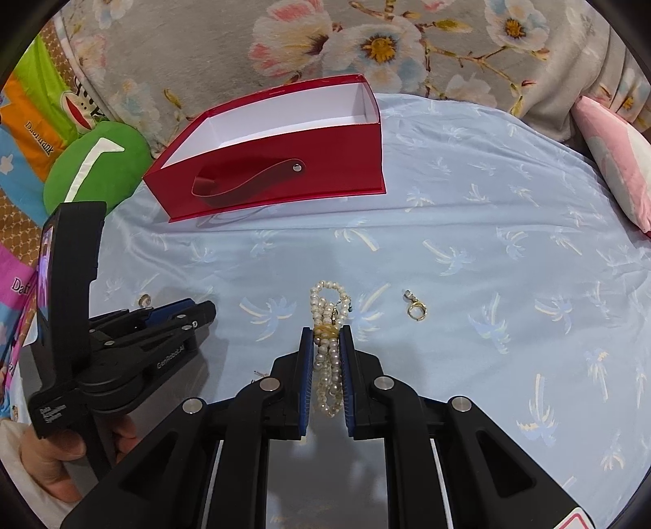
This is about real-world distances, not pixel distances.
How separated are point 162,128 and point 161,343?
666 mm

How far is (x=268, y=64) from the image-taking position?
379mm

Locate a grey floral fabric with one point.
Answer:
(366, 49)

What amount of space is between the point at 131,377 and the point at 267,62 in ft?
1.855

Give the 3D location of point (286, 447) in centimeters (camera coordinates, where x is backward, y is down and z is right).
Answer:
(-13.6, 11.5, -2.7)

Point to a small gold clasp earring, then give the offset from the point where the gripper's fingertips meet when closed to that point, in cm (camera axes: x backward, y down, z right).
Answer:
[416,309], offset (-6.0, -0.8, 6.9)

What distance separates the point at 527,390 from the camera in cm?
12.7

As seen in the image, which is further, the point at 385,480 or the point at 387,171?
the point at 387,171

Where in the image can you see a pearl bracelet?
(328, 326)

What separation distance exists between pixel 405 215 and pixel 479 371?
0.177 m

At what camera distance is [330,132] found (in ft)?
0.756

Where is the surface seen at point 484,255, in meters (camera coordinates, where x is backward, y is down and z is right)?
(-0.211, -0.018, 0.154)

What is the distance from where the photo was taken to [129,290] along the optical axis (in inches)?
10.06

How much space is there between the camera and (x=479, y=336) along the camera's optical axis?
0.163m

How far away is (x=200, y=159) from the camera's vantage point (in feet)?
0.837

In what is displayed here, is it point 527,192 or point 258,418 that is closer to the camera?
point 258,418

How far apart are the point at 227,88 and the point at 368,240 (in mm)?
500

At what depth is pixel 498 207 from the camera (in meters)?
0.252

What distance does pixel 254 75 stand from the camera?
403 millimetres

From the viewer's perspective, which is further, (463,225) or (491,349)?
(463,225)
